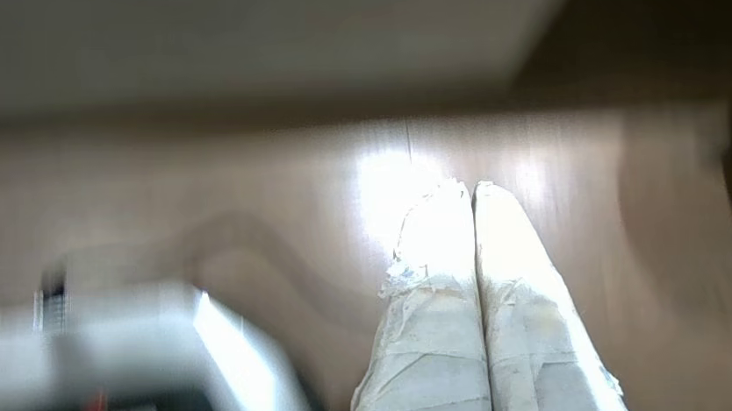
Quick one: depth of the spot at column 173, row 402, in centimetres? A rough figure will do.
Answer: around 66 centimetres
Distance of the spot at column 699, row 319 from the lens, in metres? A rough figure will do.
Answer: around 0.87 metres
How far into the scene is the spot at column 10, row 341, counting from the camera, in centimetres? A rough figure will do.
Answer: around 68 centimetres
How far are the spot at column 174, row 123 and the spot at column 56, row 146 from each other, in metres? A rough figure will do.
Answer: around 0.19 metres
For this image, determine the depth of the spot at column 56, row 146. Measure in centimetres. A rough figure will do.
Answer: around 96 centimetres
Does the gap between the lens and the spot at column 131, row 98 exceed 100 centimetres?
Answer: no
